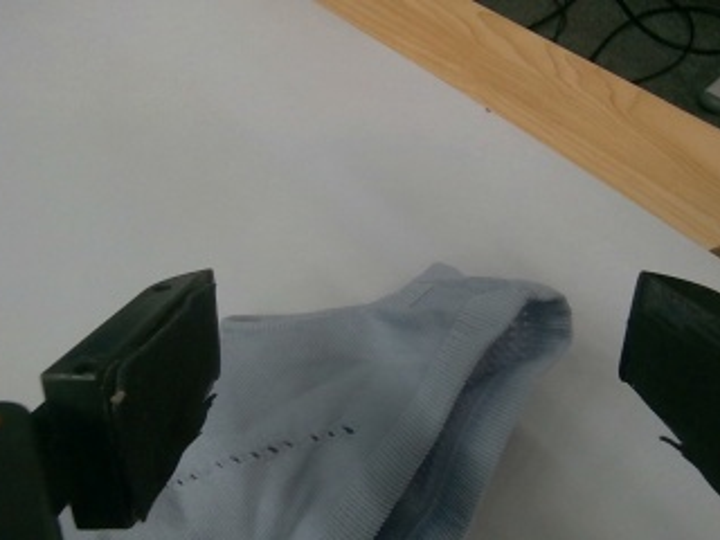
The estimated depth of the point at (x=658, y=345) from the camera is 8 centimetres.
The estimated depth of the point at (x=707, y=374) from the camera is 7 centimetres.
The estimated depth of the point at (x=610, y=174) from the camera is 27 centimetres.
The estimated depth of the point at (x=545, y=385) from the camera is 19 centimetres.
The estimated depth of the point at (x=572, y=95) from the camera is 30 centimetres.
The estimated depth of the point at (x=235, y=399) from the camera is 18 centimetres.
